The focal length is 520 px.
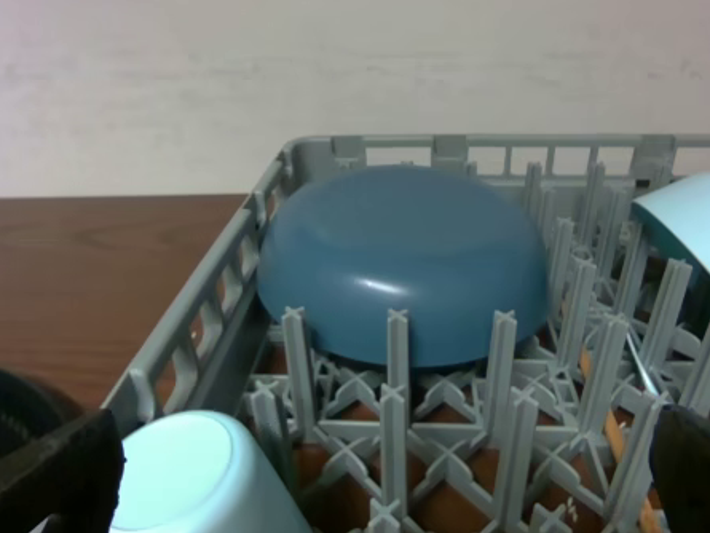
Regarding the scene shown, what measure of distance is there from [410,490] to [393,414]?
74mm

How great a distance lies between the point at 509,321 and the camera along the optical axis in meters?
0.246

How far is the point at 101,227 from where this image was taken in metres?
0.575

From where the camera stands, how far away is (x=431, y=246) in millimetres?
297

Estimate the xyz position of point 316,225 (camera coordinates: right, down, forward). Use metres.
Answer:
(-0.023, -0.025, 0.320)

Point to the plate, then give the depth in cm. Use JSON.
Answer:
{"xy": [401, 265], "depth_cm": 28.7}

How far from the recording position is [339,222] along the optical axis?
32.1 cm

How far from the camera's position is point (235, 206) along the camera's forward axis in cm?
60.1

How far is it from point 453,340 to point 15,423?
27.0cm

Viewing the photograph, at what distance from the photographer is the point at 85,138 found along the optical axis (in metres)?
0.610

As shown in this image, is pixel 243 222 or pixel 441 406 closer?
pixel 441 406

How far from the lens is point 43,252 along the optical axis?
0.531 m

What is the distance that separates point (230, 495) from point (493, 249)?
199 millimetres

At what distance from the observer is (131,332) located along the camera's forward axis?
409mm

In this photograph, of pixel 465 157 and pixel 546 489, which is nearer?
pixel 546 489

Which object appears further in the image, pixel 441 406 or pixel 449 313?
pixel 441 406

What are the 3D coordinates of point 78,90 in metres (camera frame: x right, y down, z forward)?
(-0.301, -0.193, 0.582)
